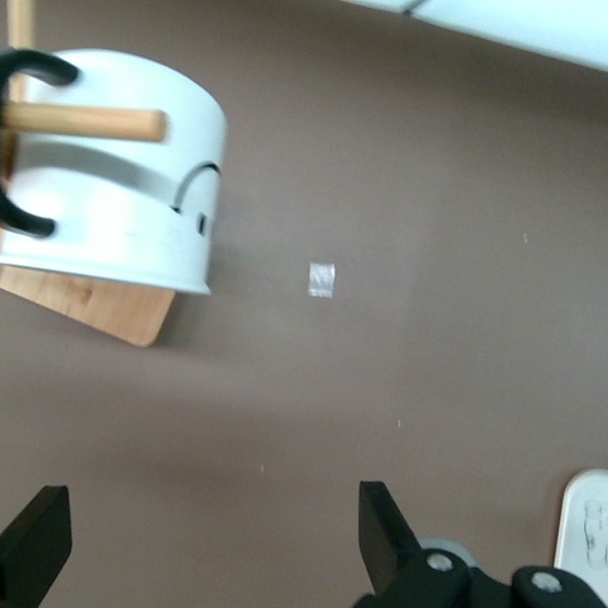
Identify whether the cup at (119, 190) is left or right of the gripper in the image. left
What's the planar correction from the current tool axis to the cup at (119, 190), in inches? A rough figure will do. left: 1 in, up: 4 in
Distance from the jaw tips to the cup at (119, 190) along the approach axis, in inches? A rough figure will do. 1 in
